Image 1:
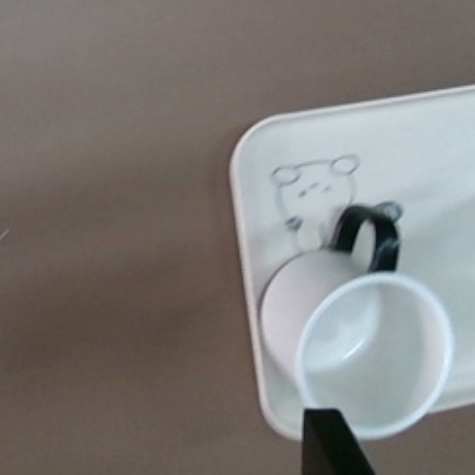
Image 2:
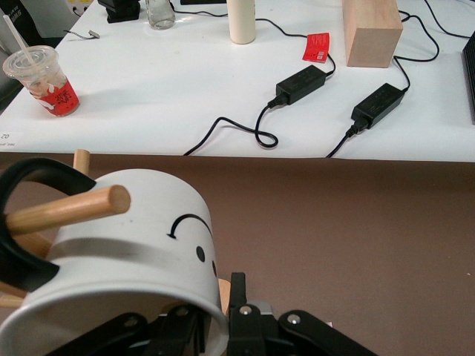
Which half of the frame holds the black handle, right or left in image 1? right
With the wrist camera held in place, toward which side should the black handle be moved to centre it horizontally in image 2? right
